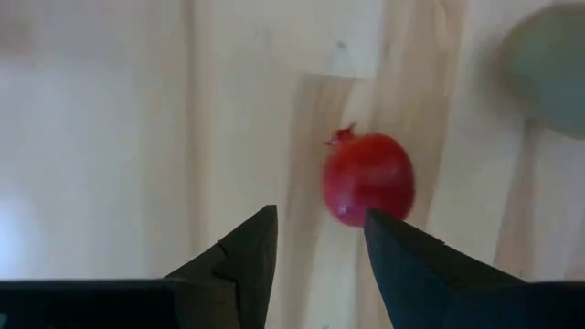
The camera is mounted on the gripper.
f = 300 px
(1) I want to know how far pixel <9, 116> is from the camera. Roughly is fine. Answer in a sentence.
Solution: Along the camera's viewing axis, pixel <9, 116> is 16 centimetres out.
(2) How far off is pixel <426, 160> from whoever took this picture? Roughly is fine. Answer in a sentence.
Solution: The depth at pixel <426, 160> is 17 centimetres.
(3) Let me know the depth of pixel <491, 28>. Roughly is fine. Answer in a sentence.
Solution: The distance from the camera to pixel <491, 28> is 15 centimetres.
(4) What's the z-distance of pixel <290, 234> from the camera? Roughly is fine. Answer in a sentence.
Solution: Relative to the camera, pixel <290, 234> sits at a depth of 18 centimetres.
